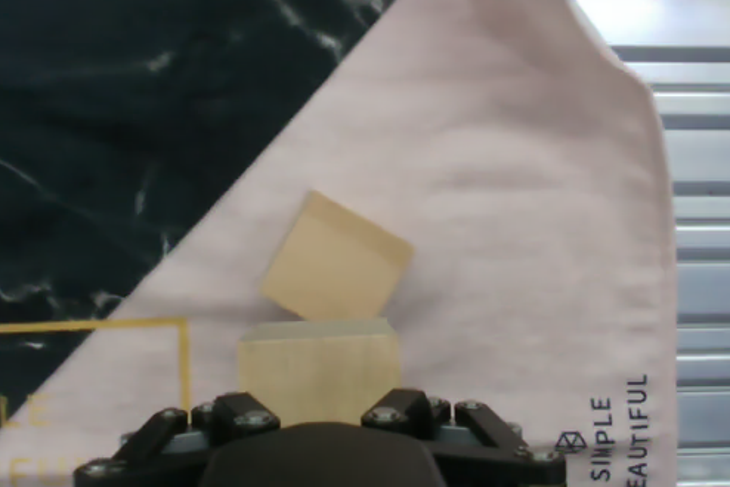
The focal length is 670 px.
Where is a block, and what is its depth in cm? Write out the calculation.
Position in the image: (336, 271)
Endpoints: (286, 241), (388, 298)
Size in the image = √((388 − 286)² + (298 − 241)²) = 117 px
Actual size ≈ 5.9 cm
Depth = focal length × actual size ÷ size in the image = 670 × 5.9 ÷ 117 = 33.8 cm
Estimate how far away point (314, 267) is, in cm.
33.3
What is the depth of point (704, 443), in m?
0.415
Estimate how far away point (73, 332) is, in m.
0.389
